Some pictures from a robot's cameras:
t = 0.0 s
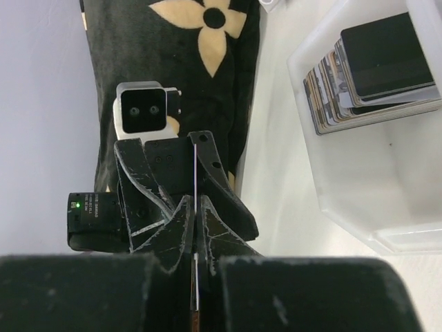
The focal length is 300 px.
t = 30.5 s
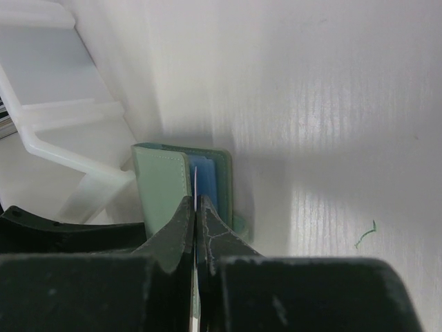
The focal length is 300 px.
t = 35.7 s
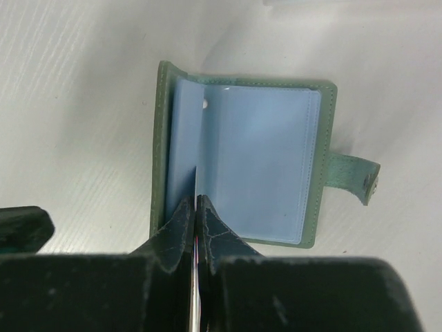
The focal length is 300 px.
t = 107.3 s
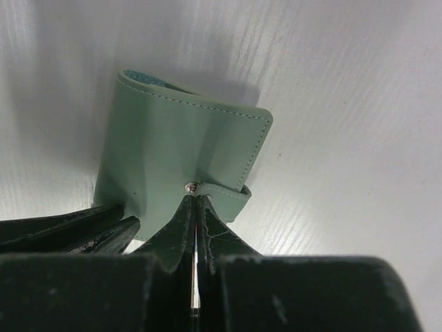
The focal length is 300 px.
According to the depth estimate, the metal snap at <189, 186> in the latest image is 164 millimetres from the camera.
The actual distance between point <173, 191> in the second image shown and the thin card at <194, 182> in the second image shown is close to 14 millimetres.
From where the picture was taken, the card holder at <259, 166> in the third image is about 189 millimetres away.
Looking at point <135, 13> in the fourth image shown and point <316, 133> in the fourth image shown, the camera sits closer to point <135, 13> in the fourth image shown.
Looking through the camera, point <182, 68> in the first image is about 473 millimetres away.
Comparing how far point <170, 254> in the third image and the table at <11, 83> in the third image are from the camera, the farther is the table at <11, 83> in the third image.
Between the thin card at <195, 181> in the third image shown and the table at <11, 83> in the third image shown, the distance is 135 millimetres.
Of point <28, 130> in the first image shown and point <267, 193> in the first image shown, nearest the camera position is point <267, 193> in the first image shown.
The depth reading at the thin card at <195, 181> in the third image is 170 millimetres.
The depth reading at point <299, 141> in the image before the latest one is 185 millimetres.
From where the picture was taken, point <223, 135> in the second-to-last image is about 183 millimetres away.
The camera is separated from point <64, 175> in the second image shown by 280 millimetres.
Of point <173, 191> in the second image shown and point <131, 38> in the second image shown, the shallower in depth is point <173, 191> in the second image shown.
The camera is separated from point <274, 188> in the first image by 465 millimetres.
